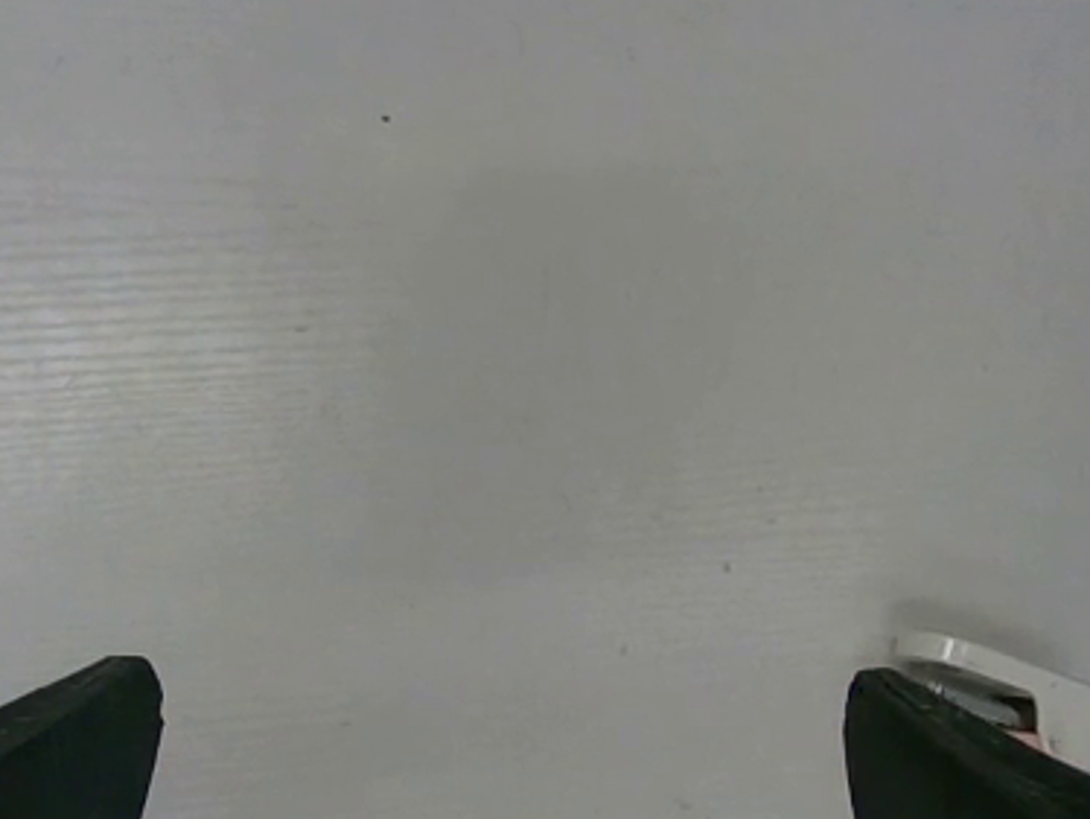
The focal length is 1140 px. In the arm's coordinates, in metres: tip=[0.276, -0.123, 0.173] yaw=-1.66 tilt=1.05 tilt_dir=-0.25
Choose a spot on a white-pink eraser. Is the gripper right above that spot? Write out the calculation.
White-pink eraser: at (1001, 695)
Going straight down, the gripper lands at: (354, 705)
Gap right in the image ~ 0.183 m
Gap up in the image ~ 0.003 m
Image right, in the arm's axes = (cos(yaw), sin(yaw)) = (cos(-1.66), sin(-1.66)) = (-0.089, -0.996)
Image up, in the arm's axes = (-sin(yaw), cos(yaw)) = (0.996, -0.089)
Move = gap right * image right + gap up * image up = 0.183 * (-0.089, -0.996) + 0.003 * (0.996, -0.089) = (-0.013, -0.183) m
Target = tip + move = (0.276, -0.123) + (-0.013, -0.183) = (0.263, -0.306) m
Length of the move = sqrt((-0.013)**2 + (-0.183)**2) = 0.183 m
Lined up (within 0.02 m)? 0.183 >= 0.02, so no
